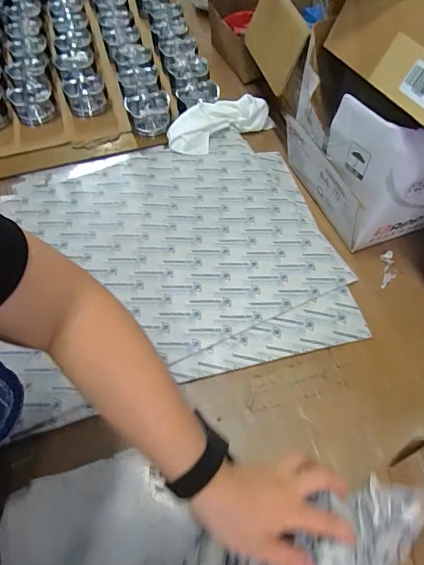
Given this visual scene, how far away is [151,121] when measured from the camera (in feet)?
2.511

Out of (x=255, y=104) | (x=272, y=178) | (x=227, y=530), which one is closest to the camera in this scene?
(x=227, y=530)

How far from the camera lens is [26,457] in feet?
1.477

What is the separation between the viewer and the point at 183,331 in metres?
0.527

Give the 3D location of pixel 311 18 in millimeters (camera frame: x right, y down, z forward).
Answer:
(160, -418, 656)

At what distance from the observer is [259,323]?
0.530m

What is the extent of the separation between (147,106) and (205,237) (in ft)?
1.052

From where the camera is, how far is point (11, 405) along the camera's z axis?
29.4cm

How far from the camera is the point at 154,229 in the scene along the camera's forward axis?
2.095 feet

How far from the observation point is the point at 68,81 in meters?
0.842

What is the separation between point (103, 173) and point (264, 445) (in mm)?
536

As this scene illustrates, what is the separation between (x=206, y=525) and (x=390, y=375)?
30.2 centimetres

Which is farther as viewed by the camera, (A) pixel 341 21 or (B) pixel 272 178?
(B) pixel 272 178

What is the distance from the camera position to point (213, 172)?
0.714m

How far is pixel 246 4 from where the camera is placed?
0.928 m

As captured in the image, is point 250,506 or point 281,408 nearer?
point 250,506

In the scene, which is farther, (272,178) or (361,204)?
(272,178)

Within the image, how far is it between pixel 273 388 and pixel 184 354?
12.3cm

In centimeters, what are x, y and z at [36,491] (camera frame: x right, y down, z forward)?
(-19.5, 23.5, 42.4)

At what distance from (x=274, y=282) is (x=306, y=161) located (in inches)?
8.56

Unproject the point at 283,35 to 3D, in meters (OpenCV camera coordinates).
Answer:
(0.116, -0.392, 0.657)

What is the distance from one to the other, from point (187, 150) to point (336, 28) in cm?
32.2

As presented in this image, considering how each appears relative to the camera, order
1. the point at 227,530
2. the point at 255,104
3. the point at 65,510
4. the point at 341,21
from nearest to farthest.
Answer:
the point at 227,530 < the point at 65,510 < the point at 341,21 < the point at 255,104
